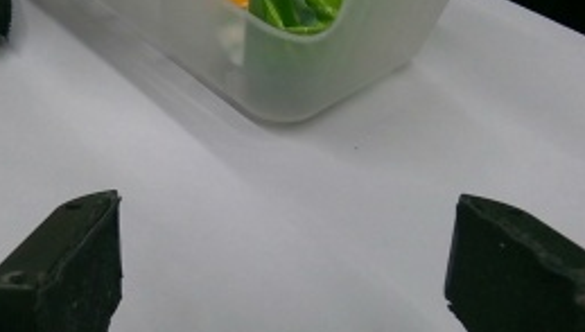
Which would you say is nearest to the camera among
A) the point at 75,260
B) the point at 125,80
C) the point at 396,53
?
the point at 75,260

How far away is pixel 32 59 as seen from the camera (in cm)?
22.8

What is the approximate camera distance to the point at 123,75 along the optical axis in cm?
23.2

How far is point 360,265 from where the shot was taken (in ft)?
0.595

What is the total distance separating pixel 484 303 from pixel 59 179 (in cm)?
15.3

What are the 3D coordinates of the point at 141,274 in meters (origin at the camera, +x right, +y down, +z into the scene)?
(-0.051, 0.036, 0.158)

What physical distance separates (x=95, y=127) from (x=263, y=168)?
7.4 cm

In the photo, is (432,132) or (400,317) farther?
(432,132)

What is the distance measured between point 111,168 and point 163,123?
1.39 inches

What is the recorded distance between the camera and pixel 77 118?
8.07 inches

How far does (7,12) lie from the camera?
22.6 cm

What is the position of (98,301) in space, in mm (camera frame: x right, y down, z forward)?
(-33, 23, 79)

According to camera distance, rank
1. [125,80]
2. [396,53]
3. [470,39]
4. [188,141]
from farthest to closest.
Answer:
[470,39] > [396,53] > [125,80] > [188,141]

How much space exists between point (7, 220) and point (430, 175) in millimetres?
174

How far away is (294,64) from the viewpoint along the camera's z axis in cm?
19.6

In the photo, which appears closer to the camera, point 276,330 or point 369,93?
point 276,330

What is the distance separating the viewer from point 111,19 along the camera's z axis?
26.6 cm

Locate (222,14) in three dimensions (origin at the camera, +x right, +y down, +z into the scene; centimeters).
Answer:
(-2.9, -6.2, 20.2)

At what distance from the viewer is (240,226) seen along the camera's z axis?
0.182m

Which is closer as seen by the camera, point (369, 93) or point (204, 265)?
point (204, 265)

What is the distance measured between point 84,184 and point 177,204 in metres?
0.037

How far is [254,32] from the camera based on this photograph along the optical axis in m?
0.194

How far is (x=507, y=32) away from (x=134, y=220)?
0.295m
